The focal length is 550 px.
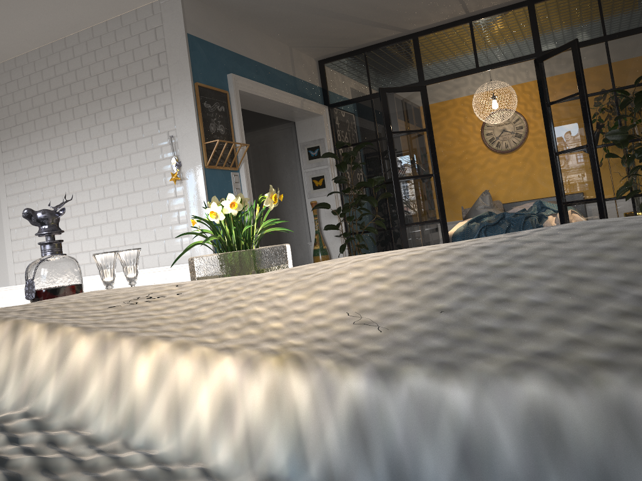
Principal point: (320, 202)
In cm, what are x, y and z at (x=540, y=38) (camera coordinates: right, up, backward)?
(247, 185, -624)

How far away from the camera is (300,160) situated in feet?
24.3

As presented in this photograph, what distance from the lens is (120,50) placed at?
5.23 metres

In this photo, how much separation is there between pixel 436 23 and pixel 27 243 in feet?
17.1

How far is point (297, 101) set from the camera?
261 inches

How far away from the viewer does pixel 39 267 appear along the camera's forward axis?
5.25ft

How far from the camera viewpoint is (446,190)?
938cm

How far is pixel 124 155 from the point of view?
5219 millimetres

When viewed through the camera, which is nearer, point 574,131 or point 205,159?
point 205,159

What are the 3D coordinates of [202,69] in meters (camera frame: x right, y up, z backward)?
(-1.08, 1.21, -5.05)

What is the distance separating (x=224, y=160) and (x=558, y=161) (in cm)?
364

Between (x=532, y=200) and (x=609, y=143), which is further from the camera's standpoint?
(x=532, y=200)

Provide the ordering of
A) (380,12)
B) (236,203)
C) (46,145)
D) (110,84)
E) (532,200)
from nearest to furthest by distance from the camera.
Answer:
1. (236,203)
2. (110,84)
3. (46,145)
4. (380,12)
5. (532,200)

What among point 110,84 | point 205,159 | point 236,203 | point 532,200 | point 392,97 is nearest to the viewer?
point 236,203

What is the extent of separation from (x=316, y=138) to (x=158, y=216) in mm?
2836

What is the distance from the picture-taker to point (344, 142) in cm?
674

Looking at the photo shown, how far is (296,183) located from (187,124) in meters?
3.10

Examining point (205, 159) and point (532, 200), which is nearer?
point (205, 159)

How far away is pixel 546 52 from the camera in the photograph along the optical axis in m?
6.20

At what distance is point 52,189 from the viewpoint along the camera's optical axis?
18.5ft

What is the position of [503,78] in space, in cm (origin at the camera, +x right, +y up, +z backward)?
(295, 200, -896)

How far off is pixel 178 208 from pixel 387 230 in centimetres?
300

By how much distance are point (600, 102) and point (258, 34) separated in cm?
378
